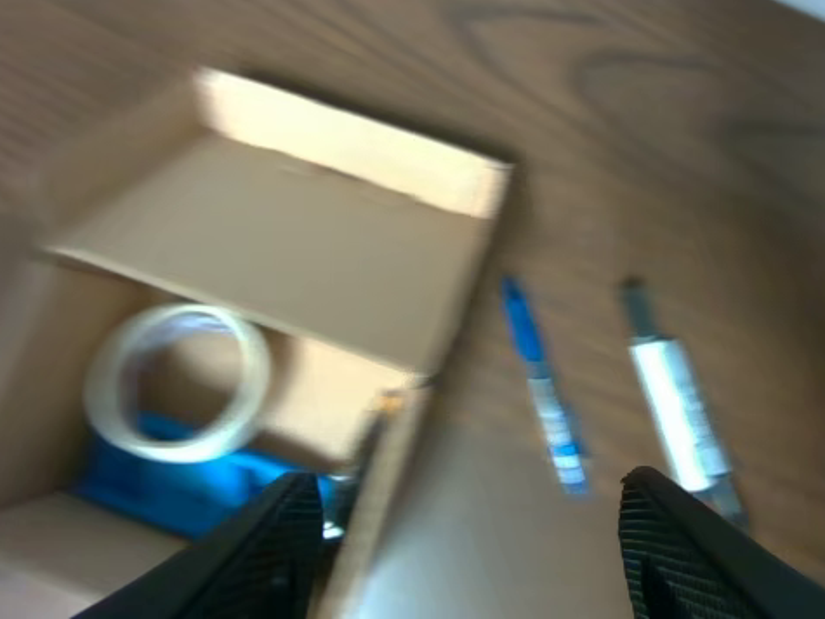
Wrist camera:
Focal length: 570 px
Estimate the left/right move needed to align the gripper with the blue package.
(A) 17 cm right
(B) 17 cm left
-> (B)
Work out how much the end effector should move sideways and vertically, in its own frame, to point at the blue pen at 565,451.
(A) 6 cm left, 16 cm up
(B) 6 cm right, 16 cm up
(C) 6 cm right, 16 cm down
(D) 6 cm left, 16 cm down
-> (C)
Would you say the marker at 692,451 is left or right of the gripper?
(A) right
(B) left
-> (A)
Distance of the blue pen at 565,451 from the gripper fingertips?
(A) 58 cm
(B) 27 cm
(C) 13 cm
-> (B)
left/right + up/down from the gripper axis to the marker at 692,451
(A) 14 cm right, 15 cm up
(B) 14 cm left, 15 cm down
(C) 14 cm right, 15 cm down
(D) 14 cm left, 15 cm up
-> (C)
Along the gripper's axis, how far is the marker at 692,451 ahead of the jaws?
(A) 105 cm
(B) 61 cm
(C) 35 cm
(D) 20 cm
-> (D)
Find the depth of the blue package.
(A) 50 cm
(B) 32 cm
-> (B)
